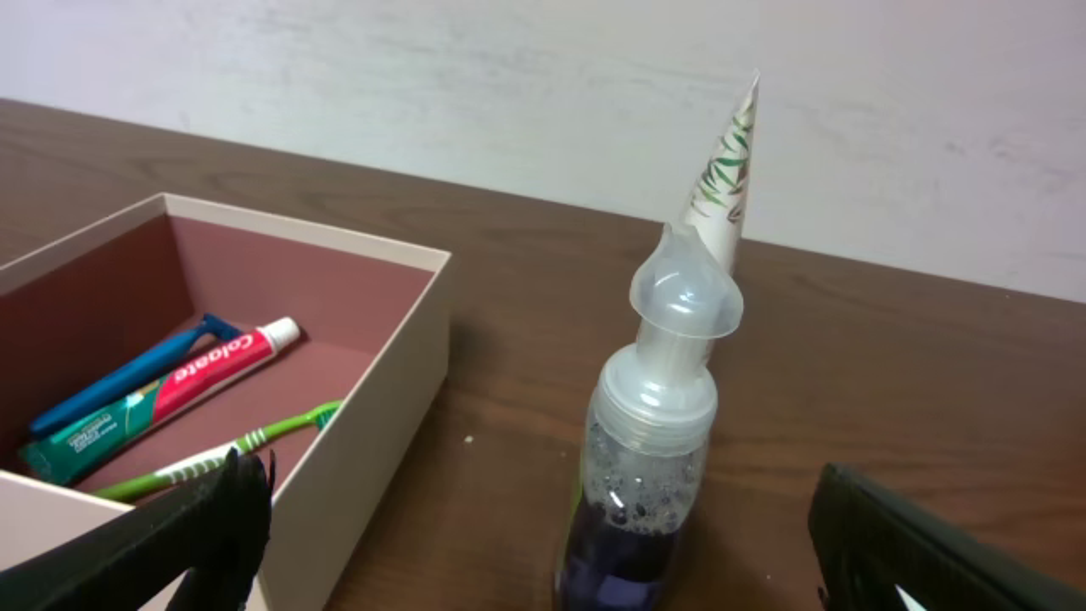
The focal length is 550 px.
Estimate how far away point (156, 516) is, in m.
0.069
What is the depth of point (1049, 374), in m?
0.452
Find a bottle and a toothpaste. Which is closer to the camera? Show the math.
Bottle: pixel (654, 397), depth ~ 17.1 cm
Toothpaste: pixel (61, 457), depth ~ 26.5 cm
Depths: 17.1 < 26.5
Closer to the camera: bottle
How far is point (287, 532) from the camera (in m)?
0.182
